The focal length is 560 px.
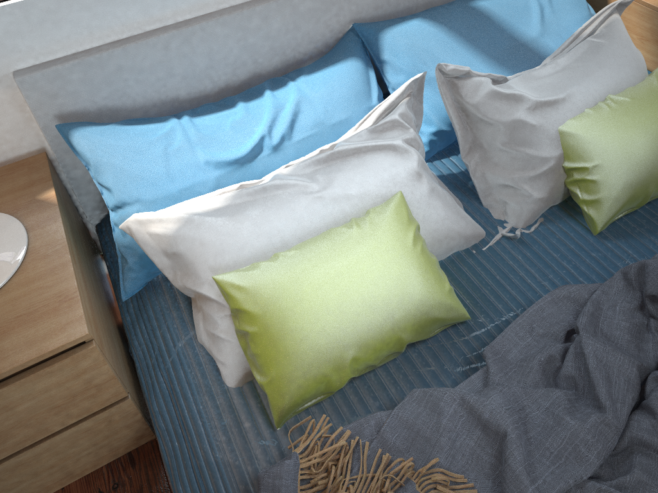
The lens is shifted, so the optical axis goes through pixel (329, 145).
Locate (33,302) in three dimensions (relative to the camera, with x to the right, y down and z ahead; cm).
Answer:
(-59, 31, 112)

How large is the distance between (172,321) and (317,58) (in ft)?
2.80

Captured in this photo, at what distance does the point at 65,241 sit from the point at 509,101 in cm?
111

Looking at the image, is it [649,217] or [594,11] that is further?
[594,11]

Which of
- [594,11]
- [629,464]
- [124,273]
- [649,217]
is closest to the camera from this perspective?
[629,464]

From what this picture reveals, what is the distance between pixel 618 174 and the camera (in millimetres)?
1382

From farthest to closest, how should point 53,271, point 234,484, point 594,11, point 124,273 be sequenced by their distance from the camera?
point 594,11, point 124,273, point 53,271, point 234,484

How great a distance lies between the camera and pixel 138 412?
1275 mm

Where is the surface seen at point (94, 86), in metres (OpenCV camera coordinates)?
(-0.59, -0.15, 1.42)

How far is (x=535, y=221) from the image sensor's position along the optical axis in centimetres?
146

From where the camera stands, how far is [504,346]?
1137 millimetres

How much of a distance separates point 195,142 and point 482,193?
76 centimetres

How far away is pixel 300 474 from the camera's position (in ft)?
3.29

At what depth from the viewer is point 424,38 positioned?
164 cm

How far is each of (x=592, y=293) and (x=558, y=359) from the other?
0.19m

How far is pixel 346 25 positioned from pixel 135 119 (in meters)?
0.68

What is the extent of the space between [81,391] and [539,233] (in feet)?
3.65

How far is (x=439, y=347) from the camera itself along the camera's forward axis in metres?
1.22

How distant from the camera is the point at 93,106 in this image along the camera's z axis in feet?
4.75

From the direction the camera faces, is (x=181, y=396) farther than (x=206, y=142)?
No

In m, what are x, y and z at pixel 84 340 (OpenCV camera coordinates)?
(-0.46, 0.37, 1.06)

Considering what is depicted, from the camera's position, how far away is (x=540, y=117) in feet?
4.71

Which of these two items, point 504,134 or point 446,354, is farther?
point 504,134
